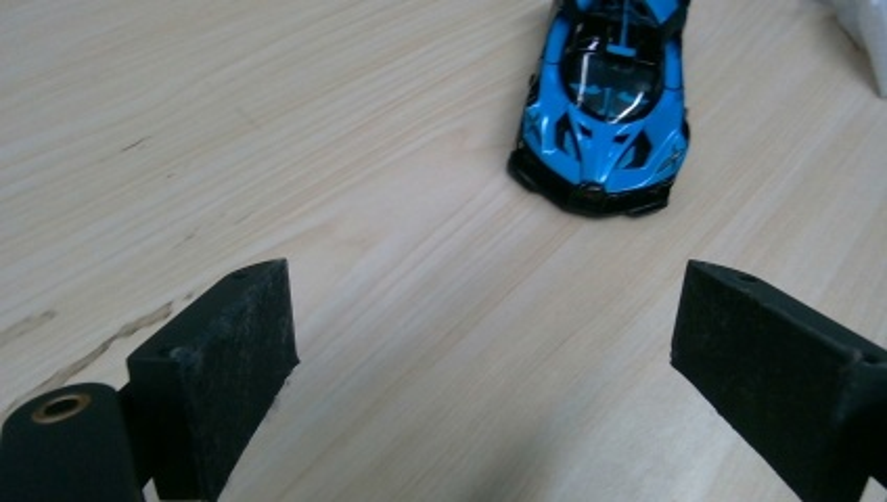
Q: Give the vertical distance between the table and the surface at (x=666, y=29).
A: Its height is 3.0 centimeters.
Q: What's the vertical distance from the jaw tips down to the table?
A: The drop is 4.6 centimeters.
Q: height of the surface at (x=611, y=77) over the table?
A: Its height is 2.7 centimeters.
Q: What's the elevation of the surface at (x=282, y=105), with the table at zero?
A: Its height is 0.0 centimeters.
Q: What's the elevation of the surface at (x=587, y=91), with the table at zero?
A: It's 2.4 centimeters up.
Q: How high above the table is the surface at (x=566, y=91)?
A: It's 2.4 centimeters up.
